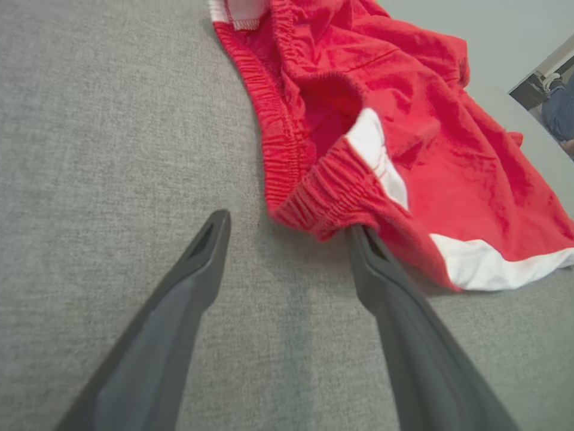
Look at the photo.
Roughly how far is the spot at pixel (543, 322) from the spot at pixel (354, 219) in the actual scene in cm? Answer: The distance is about 19.9 cm.
What depth would a depth sensor at the camera report for the spot at pixel (480, 71) in cm? Answer: 91.6 cm or so.
Find the distance between the spot at pixel (354, 219) and the camera. Measure in cm. Answer: Its depth is about 9.8 cm.
I want to know how far the spot at pixel (543, 322) is from the camera. Measure in cm. Answer: It's 20.1 cm away.
what is distance of the spot at pixel (225, 279) to the camera
Measure in cm. Answer: I'd estimate 11.1 cm.
Need to know the nearer one: the spot at pixel (429, 152) or the spot at pixel (113, 233). Answer: The closer one is the spot at pixel (113, 233).
how far is the spot at pixel (225, 279) from the spot at pixel (289, 350) in real life
Measure in cm. Answer: Somewhere around 3.6 cm.
